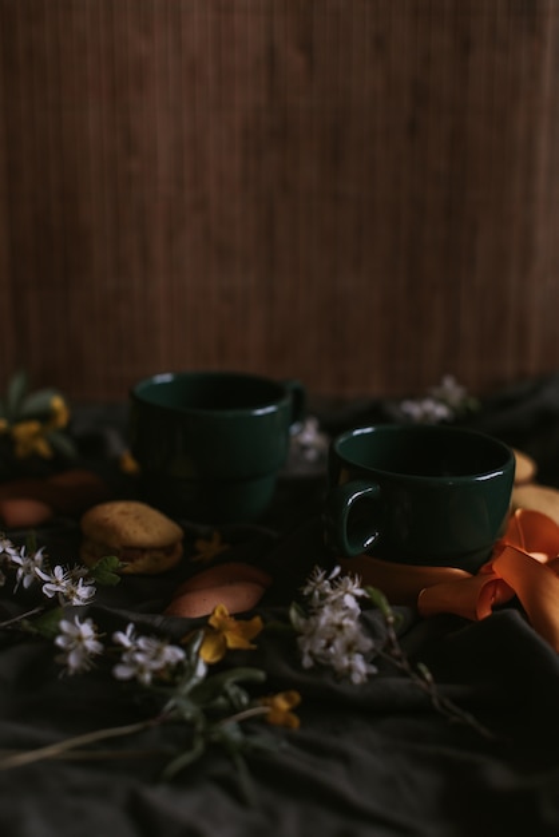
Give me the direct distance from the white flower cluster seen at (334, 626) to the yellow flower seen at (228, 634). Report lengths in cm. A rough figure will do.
Measured in 3D, the distance from the white flower cluster seen at (334, 626) to the yellow flower seen at (228, 634) is 5 cm.
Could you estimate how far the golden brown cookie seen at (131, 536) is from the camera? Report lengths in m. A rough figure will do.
The distance between the lens and the golden brown cookie seen at (131, 536) is 0.83 m.
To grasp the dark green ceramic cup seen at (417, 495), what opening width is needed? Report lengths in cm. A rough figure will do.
The dark green ceramic cup seen at (417, 495) is approximately 8 cm in width.
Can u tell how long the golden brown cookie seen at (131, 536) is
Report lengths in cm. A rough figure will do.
Physically, the golden brown cookie seen at (131, 536) is about 5 cm in length.
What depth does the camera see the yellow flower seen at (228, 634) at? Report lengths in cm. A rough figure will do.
Looking through the camera, the yellow flower seen at (228, 634) is about 74 cm away.
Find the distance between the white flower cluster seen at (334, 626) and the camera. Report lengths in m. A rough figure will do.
The estimated depth of the white flower cluster seen at (334, 626) from the camera is 0.72 m.
